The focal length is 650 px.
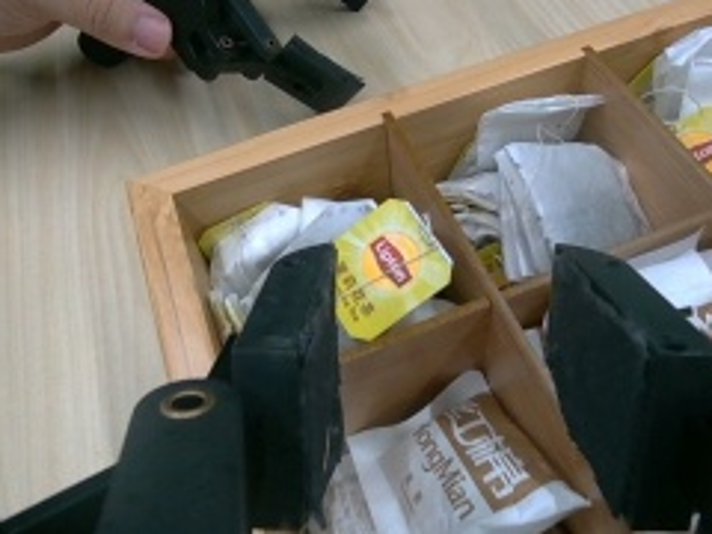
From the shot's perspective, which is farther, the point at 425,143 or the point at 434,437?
the point at 425,143

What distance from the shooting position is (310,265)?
0.304ft

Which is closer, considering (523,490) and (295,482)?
(295,482)

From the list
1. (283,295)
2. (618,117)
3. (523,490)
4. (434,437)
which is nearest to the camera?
(283,295)

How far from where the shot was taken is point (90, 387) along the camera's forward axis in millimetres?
240

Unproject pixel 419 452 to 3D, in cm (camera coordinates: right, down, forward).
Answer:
(1.7, 4.9, 16.9)

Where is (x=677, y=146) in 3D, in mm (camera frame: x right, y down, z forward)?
(91, -34, 176)

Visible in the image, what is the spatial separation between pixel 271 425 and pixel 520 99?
0.163m

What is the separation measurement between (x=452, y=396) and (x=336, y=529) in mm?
47

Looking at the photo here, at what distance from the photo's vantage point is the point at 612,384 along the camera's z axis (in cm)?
7.7

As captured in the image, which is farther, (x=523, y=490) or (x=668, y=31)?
(x=668, y=31)

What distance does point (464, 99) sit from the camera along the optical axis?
0.648 feet

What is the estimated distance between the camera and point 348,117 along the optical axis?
0.196 meters

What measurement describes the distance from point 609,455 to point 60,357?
223mm

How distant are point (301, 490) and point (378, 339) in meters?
0.081

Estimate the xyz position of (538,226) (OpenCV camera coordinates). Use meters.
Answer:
(0.048, -0.010, 0.166)

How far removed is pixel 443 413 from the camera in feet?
0.584

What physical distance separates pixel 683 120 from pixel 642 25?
0.038m

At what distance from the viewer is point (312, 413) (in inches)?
3.01

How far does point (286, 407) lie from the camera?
2.84 inches

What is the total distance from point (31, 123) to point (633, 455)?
331 mm

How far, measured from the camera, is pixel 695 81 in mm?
192

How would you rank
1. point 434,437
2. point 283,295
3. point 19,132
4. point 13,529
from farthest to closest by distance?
point 19,132 → point 434,437 → point 283,295 → point 13,529
